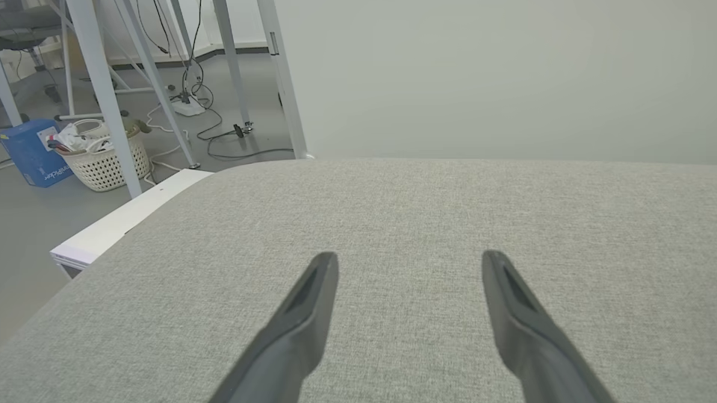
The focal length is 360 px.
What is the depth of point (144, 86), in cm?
224.5
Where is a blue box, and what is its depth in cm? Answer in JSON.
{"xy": [33, 154], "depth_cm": 119.7}
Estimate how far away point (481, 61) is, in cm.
54.1
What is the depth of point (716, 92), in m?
0.498
